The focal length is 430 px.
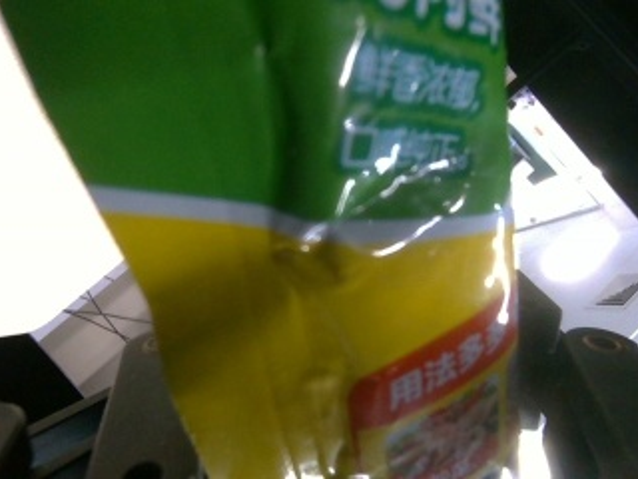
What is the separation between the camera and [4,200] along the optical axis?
0.31 meters

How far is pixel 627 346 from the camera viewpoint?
0.247 ft

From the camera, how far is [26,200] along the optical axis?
323 millimetres

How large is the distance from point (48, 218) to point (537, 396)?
1.275 ft

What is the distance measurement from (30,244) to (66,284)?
0.12 meters

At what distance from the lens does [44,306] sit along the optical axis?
0.48 m

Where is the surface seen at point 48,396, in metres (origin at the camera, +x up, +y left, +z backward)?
(-0.410, 0.708, -1.119)

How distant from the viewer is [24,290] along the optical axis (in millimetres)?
421

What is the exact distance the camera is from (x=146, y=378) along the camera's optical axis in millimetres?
74

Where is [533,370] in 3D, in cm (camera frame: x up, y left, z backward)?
(-2.3, -3.8, -7.8)

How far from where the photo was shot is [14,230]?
0.34m

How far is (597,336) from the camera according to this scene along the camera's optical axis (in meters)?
0.08

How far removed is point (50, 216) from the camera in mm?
358

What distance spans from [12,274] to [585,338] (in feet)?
1.47

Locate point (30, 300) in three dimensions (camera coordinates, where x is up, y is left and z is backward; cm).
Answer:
(-6.3, 30.0, -44.6)
